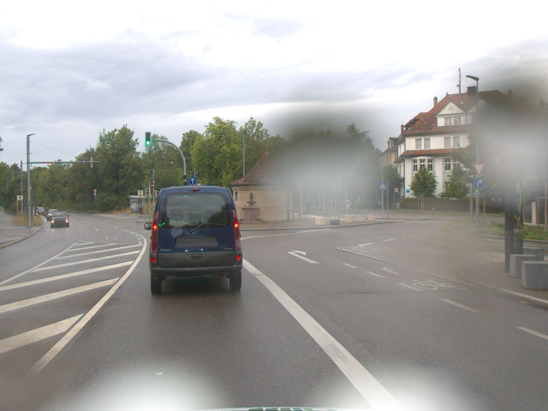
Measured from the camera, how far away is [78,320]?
752cm

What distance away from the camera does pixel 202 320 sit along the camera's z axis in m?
7.36

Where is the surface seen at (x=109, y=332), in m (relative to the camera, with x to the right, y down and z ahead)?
(-2.01, 1.47, 6.70)

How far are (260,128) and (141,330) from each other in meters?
67.3

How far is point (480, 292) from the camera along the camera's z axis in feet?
33.3

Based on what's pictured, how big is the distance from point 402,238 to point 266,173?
1519 cm

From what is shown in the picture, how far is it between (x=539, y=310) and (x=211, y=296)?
5146mm

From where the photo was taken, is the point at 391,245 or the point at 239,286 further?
the point at 391,245

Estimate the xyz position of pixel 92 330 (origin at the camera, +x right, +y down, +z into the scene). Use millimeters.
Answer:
(-2263, 1487, 6854)

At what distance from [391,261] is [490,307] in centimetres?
690

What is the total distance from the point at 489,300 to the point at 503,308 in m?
0.64

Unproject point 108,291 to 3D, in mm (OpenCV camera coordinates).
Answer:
(-2995, 1492, 9976)

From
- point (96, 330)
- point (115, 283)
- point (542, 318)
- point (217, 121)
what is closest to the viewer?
point (96, 330)

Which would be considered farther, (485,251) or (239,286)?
(485,251)

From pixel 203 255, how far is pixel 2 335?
126 inches

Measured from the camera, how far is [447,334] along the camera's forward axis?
6.80 metres

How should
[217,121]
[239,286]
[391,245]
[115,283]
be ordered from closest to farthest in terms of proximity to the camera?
[239,286] < [115,283] < [391,245] < [217,121]

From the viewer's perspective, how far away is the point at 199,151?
232 ft

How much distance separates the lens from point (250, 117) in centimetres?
7518

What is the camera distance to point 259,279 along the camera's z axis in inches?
441

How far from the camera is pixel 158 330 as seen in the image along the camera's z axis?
870 cm

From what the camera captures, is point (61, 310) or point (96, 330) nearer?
point (96, 330)

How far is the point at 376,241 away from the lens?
24.3m
